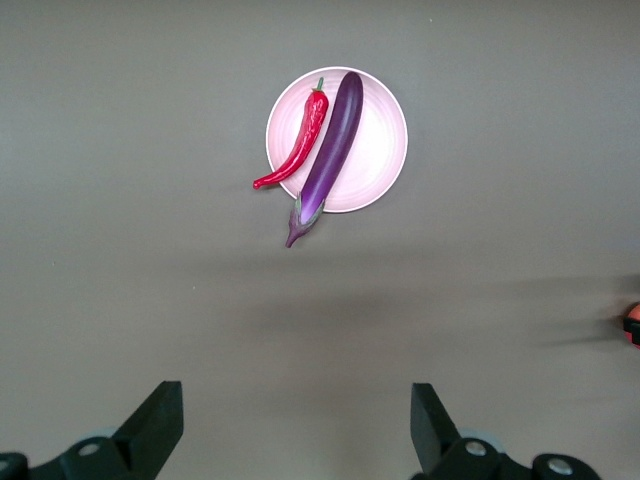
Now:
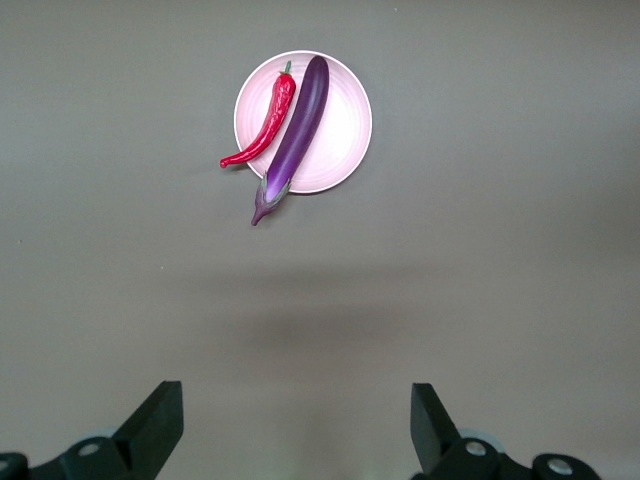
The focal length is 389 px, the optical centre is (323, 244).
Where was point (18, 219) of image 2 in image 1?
[52, 241]
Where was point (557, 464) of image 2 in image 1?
on the gripper
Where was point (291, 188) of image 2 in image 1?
[325, 207]
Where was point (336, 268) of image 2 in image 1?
[370, 287]
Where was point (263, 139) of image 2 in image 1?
[296, 158]
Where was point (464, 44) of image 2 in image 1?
[503, 54]
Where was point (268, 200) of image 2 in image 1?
[303, 222]
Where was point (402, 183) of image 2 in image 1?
[438, 199]
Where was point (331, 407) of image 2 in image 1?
[365, 426]
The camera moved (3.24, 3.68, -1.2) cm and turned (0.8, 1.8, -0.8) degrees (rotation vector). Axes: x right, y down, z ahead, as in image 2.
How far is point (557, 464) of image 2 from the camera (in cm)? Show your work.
Same point in image 1: it moves with the camera, so can't triangulate
Depth by eye ≈ 9.6 cm
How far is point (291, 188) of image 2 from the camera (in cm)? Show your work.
Same point in image 1: (325, 207)
Lens distortion: small
Corrected for the turn = (325, 207) rotated by (-0.8, -1.8, 0.8) degrees = (313, 212)
Shift in y = 212 − 188 = 24 px
Pixels from centre = 212 − 244 = -32 px
Depth = (focal length × move down − pixels from centre × move ahead) ÷ shift = (389 × 3.68 − (-32) × (-1.2)) ÷ 24 = (1431.52 − 38.4) ÷ 24 = 1393.12 ÷ 24 = 58.0 cm
